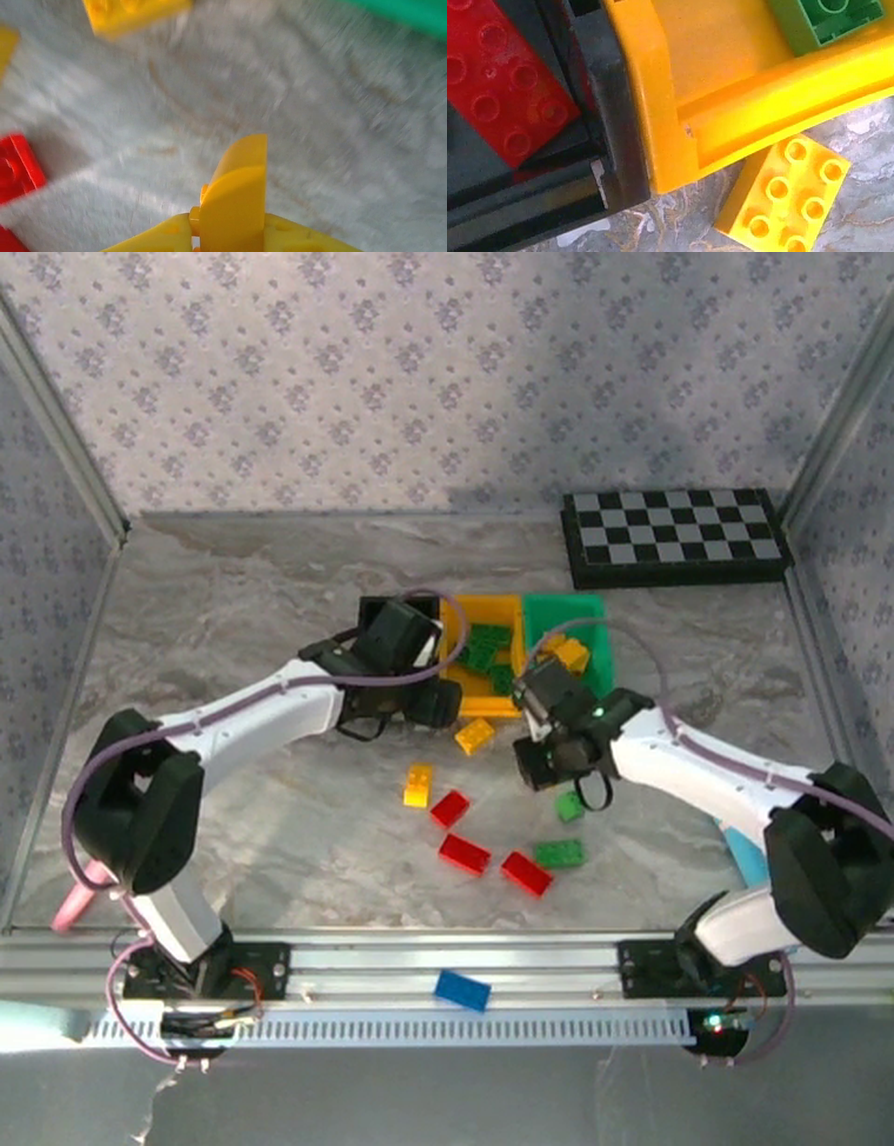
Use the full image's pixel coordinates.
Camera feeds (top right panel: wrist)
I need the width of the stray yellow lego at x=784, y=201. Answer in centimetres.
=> Best guess: 4 centimetres.
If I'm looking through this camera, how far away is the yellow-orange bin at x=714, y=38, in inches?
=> I'd say 7 inches.
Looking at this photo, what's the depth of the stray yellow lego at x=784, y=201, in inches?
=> 7 inches.
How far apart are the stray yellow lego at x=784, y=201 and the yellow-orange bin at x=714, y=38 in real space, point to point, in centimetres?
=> Roughly 7 centimetres in a straight line.
